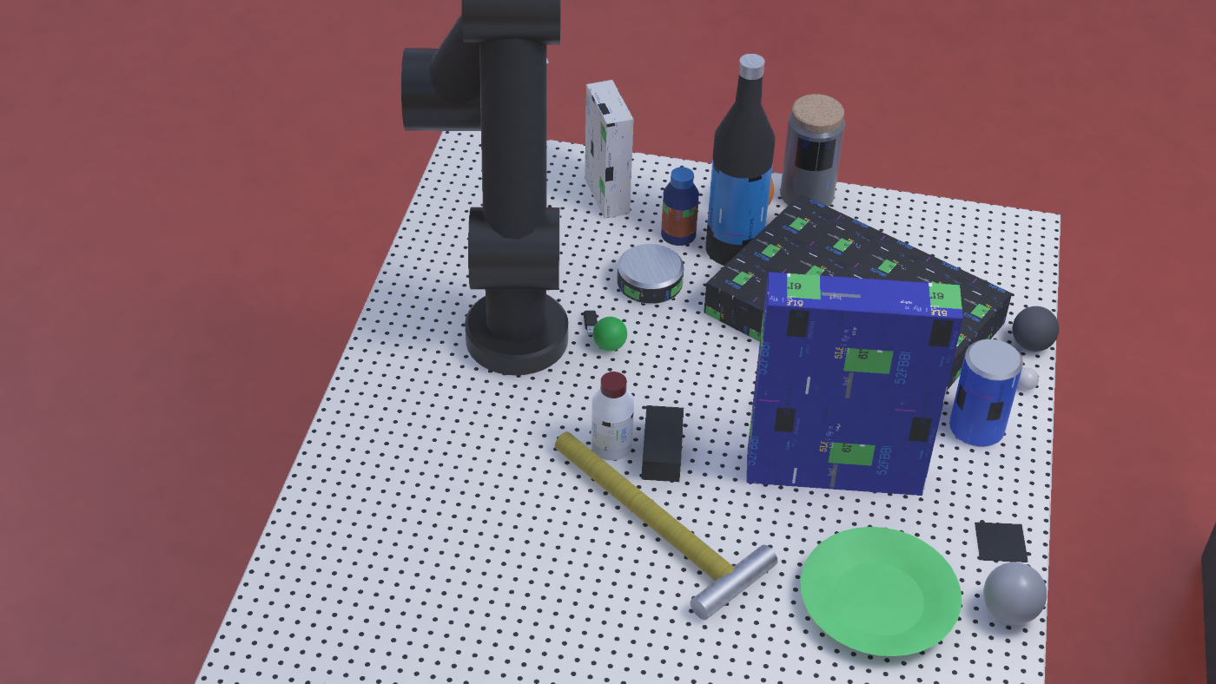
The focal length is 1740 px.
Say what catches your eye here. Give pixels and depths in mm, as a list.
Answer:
- bottle (612, 417): 1978 mm
- box (608, 148): 2252 mm

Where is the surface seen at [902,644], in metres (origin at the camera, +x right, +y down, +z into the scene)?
(0.312, 0.320, 1.837)

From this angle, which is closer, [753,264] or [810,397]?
[810,397]

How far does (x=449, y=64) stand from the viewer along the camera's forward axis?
1988 mm

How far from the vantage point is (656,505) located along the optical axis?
76.80 inches

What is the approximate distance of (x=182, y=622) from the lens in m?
2.658

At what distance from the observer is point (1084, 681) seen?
8.580ft

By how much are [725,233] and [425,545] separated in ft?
1.944

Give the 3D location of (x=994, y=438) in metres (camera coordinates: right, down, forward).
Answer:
(0.456, 0.114, 2.046)

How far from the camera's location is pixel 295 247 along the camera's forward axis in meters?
3.272

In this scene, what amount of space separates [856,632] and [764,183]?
2.011 feet

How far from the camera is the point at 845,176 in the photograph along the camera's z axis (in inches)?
136.07

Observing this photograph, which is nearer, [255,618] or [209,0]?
[255,618]

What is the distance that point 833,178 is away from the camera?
2.322 m

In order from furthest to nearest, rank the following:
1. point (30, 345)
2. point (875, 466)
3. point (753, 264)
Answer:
point (30, 345), point (753, 264), point (875, 466)

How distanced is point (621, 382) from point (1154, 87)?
84.67 inches

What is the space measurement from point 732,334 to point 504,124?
0.433 meters

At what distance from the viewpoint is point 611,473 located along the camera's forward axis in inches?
78.01
